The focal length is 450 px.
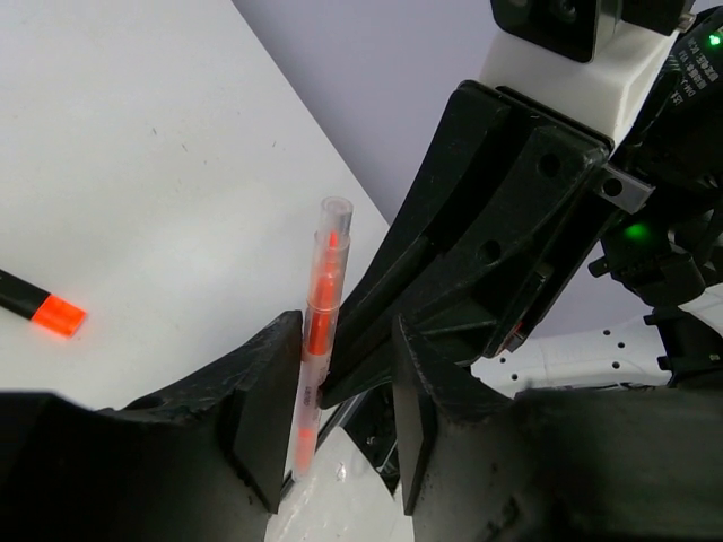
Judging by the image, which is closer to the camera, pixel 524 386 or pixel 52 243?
pixel 52 243

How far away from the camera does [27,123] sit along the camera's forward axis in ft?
1.400

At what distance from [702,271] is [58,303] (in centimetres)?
46.6

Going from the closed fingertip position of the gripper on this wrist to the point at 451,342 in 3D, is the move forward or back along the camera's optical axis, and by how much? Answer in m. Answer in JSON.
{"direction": "forward", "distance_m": 0.032}

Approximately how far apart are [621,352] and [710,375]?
72 mm

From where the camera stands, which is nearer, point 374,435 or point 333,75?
point 374,435

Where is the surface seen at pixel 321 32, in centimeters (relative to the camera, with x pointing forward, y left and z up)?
(71.5, 6.5, 39.4)

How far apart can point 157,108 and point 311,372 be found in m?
0.508

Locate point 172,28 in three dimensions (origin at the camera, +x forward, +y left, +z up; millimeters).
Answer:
(604, 260, 339)

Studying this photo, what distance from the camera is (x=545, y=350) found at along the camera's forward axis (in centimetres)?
48.2

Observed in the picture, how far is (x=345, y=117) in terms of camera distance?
0.769m

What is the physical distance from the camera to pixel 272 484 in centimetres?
10.2

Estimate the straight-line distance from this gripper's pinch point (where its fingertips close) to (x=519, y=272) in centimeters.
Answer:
7.1

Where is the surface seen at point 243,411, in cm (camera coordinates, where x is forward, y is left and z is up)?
(7.7, 2.0, -2.4)

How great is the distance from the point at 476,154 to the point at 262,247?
1.458ft

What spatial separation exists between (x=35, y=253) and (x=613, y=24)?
0.451 m

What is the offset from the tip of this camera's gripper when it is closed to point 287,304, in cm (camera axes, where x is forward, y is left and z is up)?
(41.2, 8.7, -2.0)

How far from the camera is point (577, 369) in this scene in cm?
46.1

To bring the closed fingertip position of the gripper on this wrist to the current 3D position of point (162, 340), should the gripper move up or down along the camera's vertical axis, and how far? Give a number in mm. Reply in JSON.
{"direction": "down", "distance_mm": 48}

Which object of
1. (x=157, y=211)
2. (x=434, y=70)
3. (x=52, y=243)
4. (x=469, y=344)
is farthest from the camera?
(x=434, y=70)

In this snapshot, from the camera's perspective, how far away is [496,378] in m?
0.492

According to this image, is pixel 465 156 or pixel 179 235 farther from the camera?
pixel 179 235

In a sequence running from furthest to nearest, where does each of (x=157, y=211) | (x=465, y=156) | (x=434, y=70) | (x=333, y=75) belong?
(x=333, y=75)
(x=434, y=70)
(x=157, y=211)
(x=465, y=156)

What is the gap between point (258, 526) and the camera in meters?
0.091

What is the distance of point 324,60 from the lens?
2.414 feet

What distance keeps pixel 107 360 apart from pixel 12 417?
0.422 m

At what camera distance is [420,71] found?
26.57 inches
